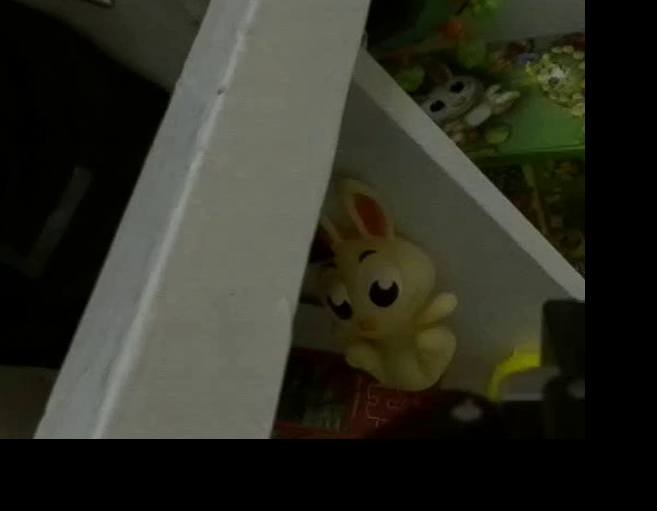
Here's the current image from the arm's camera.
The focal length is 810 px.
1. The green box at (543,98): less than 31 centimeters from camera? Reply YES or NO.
NO
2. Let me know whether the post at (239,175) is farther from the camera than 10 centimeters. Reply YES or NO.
YES
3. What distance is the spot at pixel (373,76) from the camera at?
Approximately 33.5 centimeters
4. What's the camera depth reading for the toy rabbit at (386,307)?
Approximately 38.3 centimeters
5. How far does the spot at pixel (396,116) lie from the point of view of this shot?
Approximately 34.0 centimeters
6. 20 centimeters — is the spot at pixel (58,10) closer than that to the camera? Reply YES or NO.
NO
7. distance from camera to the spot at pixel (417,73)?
Approximately 61.0 centimeters
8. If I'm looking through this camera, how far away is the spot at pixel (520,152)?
Approximately 56.1 centimeters
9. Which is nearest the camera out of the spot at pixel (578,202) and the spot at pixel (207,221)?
The spot at pixel (207,221)
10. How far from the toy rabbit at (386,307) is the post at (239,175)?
Approximately 17.8 centimeters
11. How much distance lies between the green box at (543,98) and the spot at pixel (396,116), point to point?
Approximately 28.4 centimeters
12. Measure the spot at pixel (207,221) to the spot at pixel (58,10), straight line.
Approximately 16.1 centimeters
